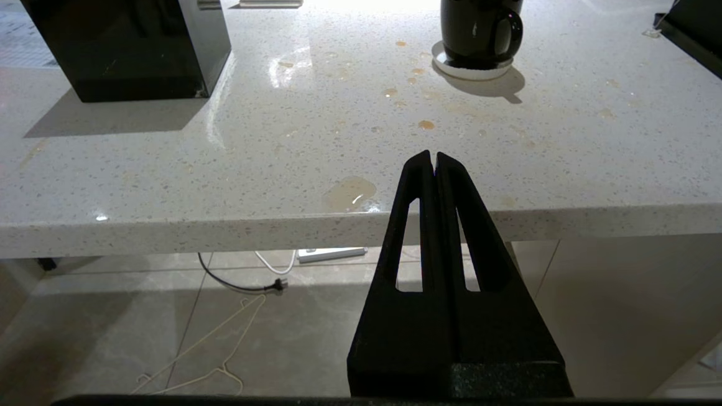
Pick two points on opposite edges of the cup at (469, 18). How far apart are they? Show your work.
Physical span ≈ 9.0 cm
Edges: (441, 17), (521, 21)
Span in pixels = √((521 - 441)² + (21 - 17)²) = 80 px
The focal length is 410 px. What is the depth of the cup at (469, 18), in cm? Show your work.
Depth = focal length × physical span / span in pixels = 410 × 9.0 / 80 = 46.1 cm
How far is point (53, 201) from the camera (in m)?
0.321
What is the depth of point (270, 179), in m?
0.346
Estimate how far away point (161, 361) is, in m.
1.086
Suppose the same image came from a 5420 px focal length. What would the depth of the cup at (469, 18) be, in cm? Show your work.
Depth = focal length × physical span / span in pixels = 5420 × 9.0 / 80 = 609.8 cm
